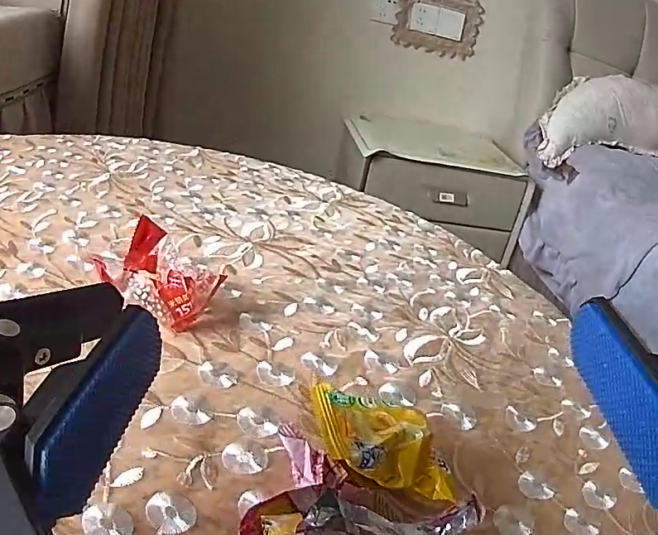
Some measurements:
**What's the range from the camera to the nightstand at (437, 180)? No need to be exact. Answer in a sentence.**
The estimated depth of the nightstand at (437, 180) from the camera is 1239 millimeters.

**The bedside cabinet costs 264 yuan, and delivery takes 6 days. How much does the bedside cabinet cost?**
The bedside cabinet costs 264 yuan.

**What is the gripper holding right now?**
Nothing, it is open and empty.

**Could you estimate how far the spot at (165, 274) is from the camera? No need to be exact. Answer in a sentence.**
The spot at (165, 274) has a depth from the camera of 332 millimeters.

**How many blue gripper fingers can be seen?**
There are two blue gripper fingers.

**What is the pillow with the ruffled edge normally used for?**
It is normally used to rest your head on in bed.

